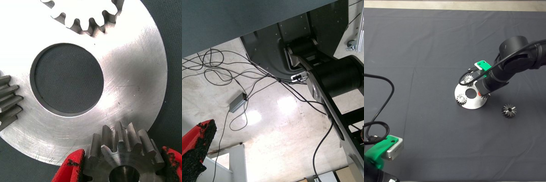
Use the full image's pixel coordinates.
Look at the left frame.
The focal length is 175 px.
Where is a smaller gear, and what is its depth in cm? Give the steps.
Position in the image: (123, 172)
Endpoints: (85, 164), (162, 167)
Size in the image = sqrt((162 - 85)^2 + (167 - 164)^2) = 77 px
Physical size ≈ 3.7 cm
Distance = focal length * physical size / size in the image = 175 * 3.7 / 77 = 8.4 cm
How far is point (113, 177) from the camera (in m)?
0.088
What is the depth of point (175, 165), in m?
0.078
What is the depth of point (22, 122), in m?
0.126
